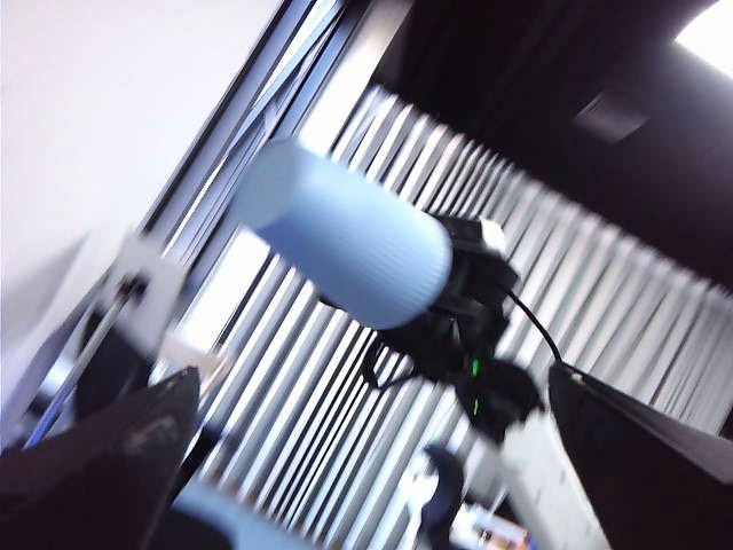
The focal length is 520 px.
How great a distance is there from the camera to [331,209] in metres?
0.383

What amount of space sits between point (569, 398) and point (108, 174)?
4.010 feet

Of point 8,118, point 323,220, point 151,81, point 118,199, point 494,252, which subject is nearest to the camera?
point 323,220

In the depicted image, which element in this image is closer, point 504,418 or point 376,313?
point 376,313

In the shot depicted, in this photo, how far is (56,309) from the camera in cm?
126.0

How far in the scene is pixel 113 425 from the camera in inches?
3.84

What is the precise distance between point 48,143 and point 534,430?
92.4 centimetres

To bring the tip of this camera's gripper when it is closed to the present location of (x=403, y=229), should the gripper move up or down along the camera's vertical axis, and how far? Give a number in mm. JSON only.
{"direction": "up", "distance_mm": 64}

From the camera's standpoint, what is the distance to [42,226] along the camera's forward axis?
3.421ft

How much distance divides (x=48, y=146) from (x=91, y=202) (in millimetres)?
233

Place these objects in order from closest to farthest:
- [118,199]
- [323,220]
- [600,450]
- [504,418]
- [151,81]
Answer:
[600,450]
[323,220]
[504,418]
[151,81]
[118,199]

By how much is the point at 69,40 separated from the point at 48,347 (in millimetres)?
813

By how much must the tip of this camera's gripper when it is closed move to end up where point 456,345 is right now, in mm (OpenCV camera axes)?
(77, 39, 360)

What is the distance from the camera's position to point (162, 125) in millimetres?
1227

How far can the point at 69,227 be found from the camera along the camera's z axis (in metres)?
1.121

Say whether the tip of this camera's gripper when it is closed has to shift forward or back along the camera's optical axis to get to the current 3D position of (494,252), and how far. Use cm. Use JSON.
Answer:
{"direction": "forward", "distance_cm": 33.2}

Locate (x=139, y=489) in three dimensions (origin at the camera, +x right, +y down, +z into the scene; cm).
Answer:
(-4.6, 4.2, 10.3)

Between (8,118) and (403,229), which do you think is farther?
(8,118)

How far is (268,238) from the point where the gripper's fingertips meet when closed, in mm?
273

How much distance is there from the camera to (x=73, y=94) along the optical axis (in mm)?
908

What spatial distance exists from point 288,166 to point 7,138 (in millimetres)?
696

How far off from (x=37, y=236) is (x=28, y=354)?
0.368 meters

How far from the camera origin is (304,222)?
378mm

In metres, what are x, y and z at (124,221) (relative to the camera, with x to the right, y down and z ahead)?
(-0.632, -0.137, 1.317)

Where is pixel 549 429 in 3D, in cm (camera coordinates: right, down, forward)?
(17.0, 15.0, 50.9)

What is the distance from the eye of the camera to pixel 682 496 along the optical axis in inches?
3.37
